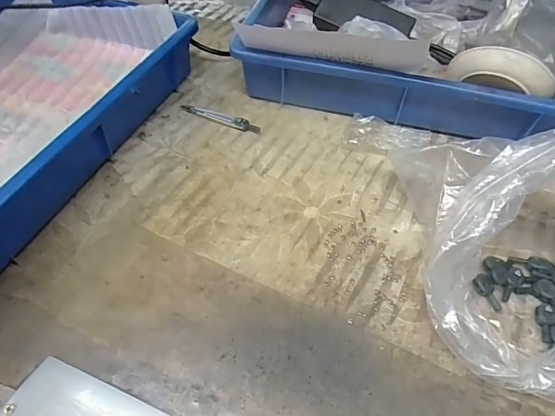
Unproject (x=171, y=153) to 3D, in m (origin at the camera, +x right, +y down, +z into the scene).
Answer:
(-0.125, -0.064, 0.475)

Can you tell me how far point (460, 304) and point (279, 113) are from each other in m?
0.314

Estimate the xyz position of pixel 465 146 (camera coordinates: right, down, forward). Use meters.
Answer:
(0.181, -0.060, 0.388)

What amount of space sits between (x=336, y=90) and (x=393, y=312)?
0.970 ft

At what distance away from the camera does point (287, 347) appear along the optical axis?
34.0cm

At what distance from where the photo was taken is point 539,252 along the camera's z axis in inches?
15.76

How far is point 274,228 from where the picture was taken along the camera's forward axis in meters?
0.418

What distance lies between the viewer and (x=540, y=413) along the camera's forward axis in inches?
12.34

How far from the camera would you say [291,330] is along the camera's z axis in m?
0.350

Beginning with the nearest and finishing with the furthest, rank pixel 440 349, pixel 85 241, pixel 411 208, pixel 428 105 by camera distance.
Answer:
pixel 440 349 → pixel 85 241 → pixel 411 208 → pixel 428 105

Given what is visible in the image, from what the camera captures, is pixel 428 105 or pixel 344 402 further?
pixel 428 105

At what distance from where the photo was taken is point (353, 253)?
0.400 metres

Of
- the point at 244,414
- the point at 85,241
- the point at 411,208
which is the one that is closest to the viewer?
the point at 244,414

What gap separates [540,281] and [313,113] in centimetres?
31.5

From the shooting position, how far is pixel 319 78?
519mm

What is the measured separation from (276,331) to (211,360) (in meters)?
0.059

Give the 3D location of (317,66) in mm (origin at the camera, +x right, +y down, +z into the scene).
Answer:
(47, -162, 463)

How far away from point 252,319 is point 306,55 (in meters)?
0.297

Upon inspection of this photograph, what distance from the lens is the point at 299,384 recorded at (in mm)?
323

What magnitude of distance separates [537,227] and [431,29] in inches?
11.50

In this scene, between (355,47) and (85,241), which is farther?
(355,47)

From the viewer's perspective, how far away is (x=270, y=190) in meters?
0.449

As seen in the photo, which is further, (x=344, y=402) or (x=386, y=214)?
(x=386, y=214)
